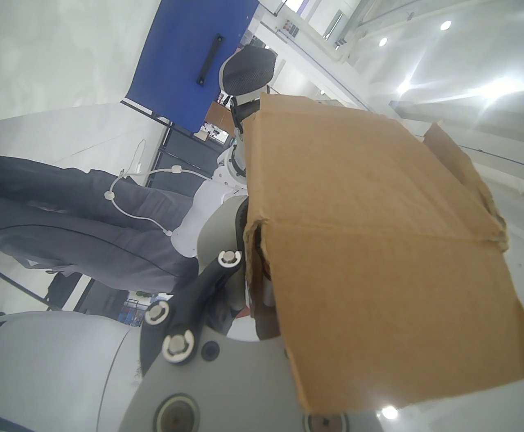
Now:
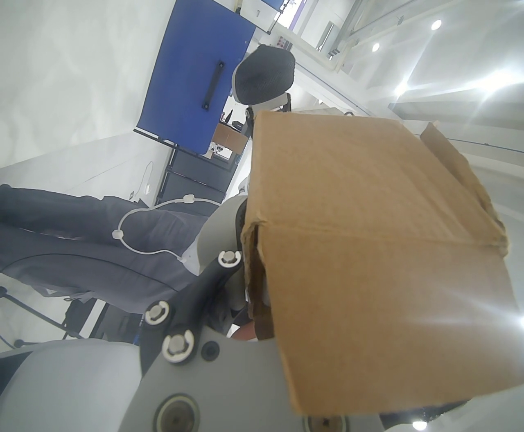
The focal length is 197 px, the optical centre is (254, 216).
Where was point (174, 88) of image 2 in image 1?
[169, 59]
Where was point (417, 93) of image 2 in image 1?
[419, 93]
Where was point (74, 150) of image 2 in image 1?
[63, 120]
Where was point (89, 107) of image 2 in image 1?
[76, 70]
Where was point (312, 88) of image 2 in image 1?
[315, 78]
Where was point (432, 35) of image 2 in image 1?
[441, 36]
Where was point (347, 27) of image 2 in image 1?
[356, 18]
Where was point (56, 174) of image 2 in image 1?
[43, 144]
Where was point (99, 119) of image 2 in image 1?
[86, 84]
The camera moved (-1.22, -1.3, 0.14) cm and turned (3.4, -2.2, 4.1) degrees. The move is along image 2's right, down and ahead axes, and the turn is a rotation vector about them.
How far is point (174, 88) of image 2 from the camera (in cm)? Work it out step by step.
Match in image 1: (169, 59)
Lens distortion: too large to triangulate
Depth ≈ 52.1 cm
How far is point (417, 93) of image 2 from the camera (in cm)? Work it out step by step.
Match in image 1: (419, 93)
Lens distortion: too large to triangulate
Depth ≈ 396.8 cm
